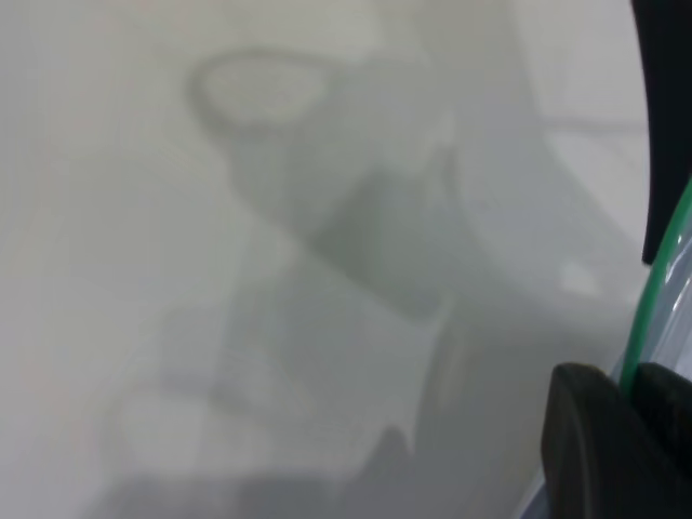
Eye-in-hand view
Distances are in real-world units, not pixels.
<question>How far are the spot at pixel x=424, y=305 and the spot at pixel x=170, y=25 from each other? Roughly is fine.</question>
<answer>Best guess: 14 centimetres.</answer>
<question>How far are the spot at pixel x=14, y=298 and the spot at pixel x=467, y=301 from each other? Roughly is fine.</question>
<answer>Best guess: 14 centimetres.</answer>
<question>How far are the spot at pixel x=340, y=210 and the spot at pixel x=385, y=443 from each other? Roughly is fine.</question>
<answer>Best guess: 8 centimetres.</answer>
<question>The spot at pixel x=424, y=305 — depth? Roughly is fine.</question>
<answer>I'd say 23 centimetres.</answer>
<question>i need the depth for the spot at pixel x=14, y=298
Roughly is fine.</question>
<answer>Approximately 20 centimetres.</answer>
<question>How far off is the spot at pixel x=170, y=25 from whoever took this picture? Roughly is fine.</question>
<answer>25 centimetres.</answer>
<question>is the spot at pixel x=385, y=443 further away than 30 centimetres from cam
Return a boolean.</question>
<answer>False</answer>
